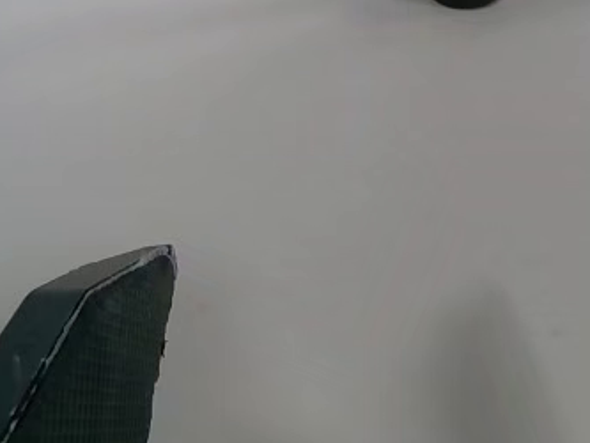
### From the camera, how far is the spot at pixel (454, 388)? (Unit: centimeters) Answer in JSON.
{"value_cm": 12.3}

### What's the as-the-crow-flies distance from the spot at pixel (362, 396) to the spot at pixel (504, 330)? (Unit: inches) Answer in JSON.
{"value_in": 1.2}

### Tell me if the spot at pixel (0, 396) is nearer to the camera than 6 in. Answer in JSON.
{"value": true}

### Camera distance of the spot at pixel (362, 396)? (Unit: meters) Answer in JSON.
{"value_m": 0.123}

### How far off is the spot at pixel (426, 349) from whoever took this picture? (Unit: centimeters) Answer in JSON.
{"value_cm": 12.8}

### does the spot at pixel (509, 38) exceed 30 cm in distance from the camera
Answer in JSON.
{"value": false}

